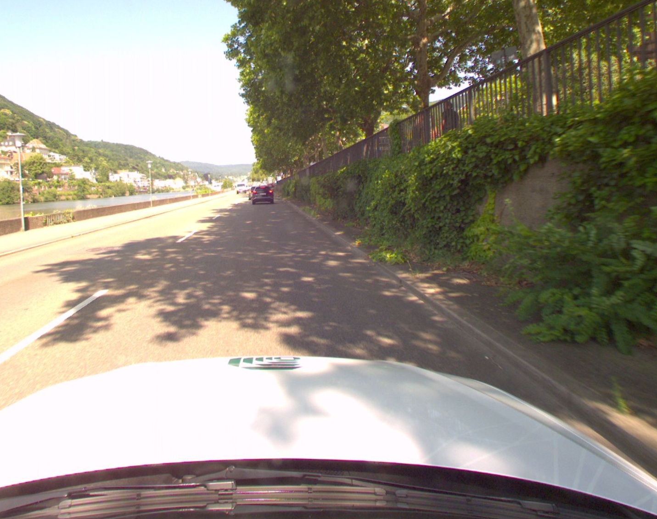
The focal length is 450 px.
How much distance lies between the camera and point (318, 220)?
58.9 feet

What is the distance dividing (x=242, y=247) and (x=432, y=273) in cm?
523

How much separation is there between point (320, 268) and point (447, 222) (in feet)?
7.52

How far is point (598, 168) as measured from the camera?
424 cm

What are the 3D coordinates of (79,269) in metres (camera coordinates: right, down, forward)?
(-5.04, 0.23, 8.44)

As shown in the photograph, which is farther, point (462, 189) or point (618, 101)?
point (462, 189)

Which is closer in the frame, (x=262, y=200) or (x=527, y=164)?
(x=527, y=164)

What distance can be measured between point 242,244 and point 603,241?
28.2 feet

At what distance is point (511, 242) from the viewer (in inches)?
193

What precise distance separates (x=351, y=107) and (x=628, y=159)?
46.1 ft

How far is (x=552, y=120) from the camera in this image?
5054mm

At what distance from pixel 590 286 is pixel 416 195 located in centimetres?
391

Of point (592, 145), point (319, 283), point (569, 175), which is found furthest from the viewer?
point (319, 283)

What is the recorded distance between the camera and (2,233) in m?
15.1

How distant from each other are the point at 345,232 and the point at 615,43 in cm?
888

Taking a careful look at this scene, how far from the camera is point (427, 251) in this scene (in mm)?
8259

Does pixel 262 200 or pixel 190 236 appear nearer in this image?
pixel 190 236

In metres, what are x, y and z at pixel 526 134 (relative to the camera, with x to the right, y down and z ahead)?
(2.20, -1.43, 5.34)

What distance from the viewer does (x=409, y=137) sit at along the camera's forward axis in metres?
10.6

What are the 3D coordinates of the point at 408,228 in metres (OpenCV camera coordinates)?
(1.38, -0.58, 8.40)

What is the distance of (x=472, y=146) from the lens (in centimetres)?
644

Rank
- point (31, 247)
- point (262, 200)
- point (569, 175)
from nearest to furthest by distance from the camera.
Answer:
point (569, 175) → point (31, 247) → point (262, 200)

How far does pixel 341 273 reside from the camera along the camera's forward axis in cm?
775
